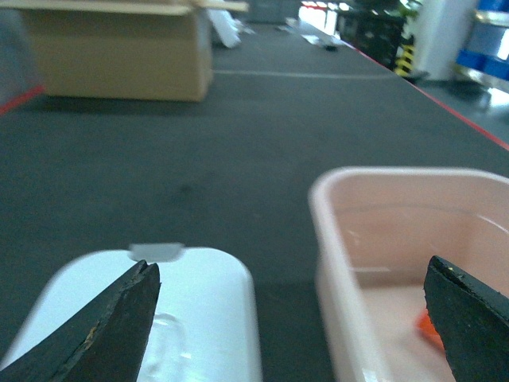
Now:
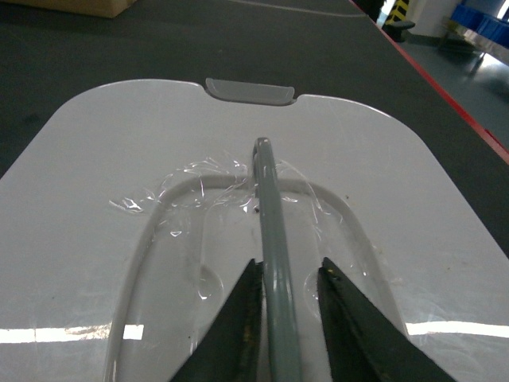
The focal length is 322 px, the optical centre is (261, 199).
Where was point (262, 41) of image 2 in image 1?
[323, 107]
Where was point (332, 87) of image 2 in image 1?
[397, 141]
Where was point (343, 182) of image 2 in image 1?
out of view
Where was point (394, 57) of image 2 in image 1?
[437, 109]
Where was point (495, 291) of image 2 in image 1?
out of view
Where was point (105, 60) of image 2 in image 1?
[212, 136]
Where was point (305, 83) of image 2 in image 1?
[375, 140]
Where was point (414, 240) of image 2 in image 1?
out of view
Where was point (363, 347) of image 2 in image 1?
on the gripper
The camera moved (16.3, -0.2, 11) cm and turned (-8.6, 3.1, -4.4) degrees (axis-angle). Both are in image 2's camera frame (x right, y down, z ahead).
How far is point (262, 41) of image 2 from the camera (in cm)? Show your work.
In image 1: (323, 107)
Lens distortion: small
With the camera's turn undone = (323, 107) rotated by (8.6, -3.1, 4.4) degrees = (317, 58)
Shift in x = 317 − 262 = 55 px
Pixels from centre = 317 − 261 = 56 px
Depth = (focal length × move right − pixels from centre × move ahead) ÷ shift = (322 × 16.3 − 56 × 11) ÷ 55 = (5248.6 − 616) ÷ 55 = 4632.6 ÷ 55 = 84.2 cm
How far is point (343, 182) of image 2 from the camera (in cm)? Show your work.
In image 1: out of view, so can't triangulate
Estimated depth ≈ 16.9 cm
